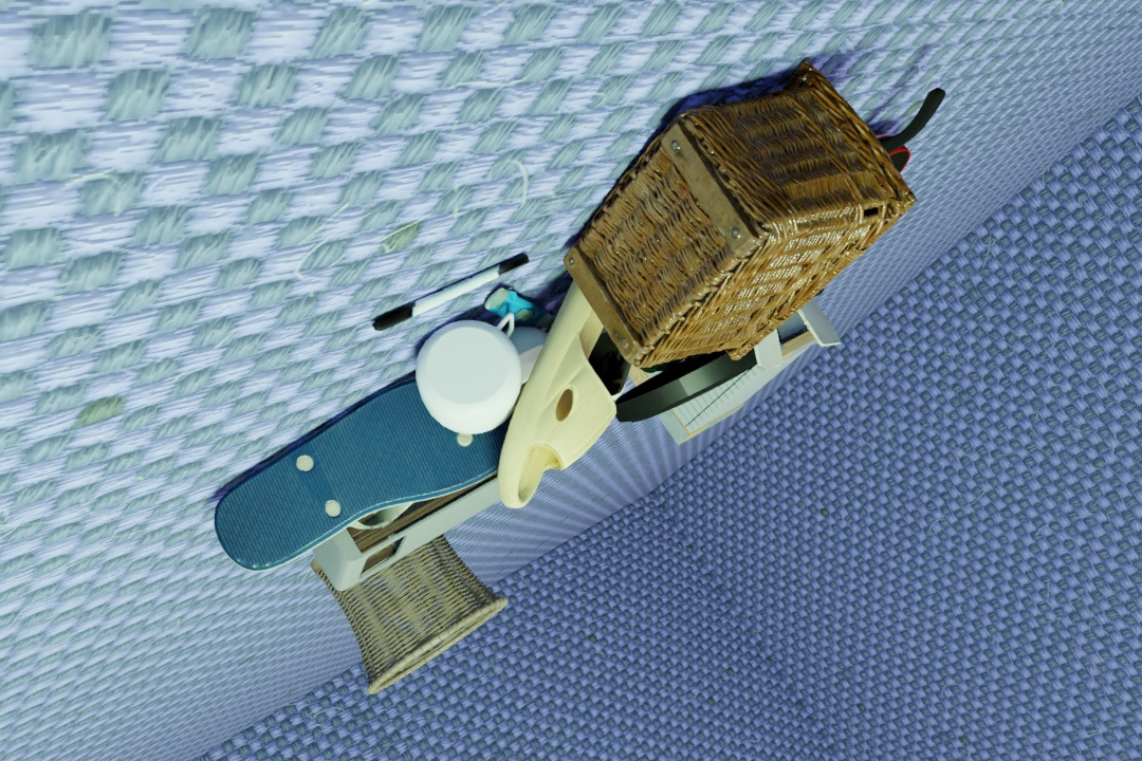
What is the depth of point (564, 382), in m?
0.880
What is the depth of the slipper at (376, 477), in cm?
91.8
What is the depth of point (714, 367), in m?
1.193
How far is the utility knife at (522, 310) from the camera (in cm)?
95.0
